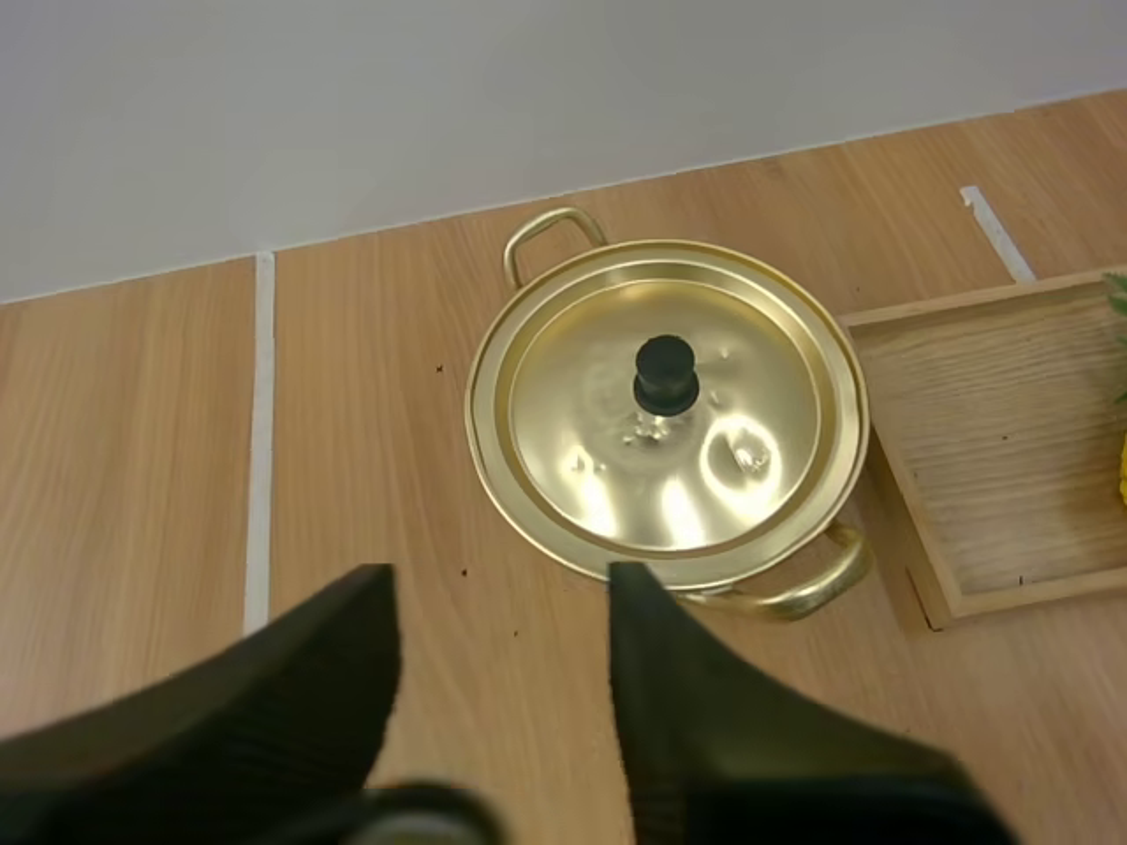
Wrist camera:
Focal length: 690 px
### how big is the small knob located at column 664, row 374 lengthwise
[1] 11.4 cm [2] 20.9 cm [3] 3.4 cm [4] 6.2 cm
[3] 3.4 cm

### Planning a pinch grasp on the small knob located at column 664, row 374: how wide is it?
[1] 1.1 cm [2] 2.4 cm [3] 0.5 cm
[2] 2.4 cm

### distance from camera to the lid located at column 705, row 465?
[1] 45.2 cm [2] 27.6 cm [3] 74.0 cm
[2] 27.6 cm

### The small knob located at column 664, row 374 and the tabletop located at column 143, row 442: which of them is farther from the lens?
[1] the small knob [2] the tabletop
[2] the tabletop

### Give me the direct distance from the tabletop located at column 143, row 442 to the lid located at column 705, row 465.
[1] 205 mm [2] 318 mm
[2] 318 mm

